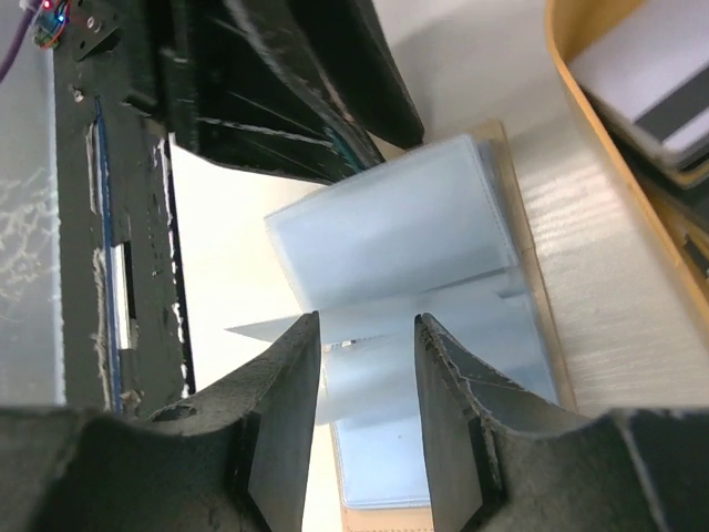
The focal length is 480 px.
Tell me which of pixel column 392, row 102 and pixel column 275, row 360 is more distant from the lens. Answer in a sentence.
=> I'd go with pixel column 392, row 102.
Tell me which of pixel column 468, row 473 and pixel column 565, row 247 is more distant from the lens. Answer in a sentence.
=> I'd go with pixel column 565, row 247.
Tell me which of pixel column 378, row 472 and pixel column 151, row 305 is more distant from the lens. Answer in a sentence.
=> I'd go with pixel column 151, row 305.
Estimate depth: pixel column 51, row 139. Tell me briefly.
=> Estimated at 385 millimeters.
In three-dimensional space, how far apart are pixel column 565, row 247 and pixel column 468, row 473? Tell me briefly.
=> Close to 133 millimeters.
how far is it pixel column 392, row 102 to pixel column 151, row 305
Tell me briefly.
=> Around 195 millimeters, point to point.
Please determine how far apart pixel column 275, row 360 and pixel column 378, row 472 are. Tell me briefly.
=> About 125 millimeters.
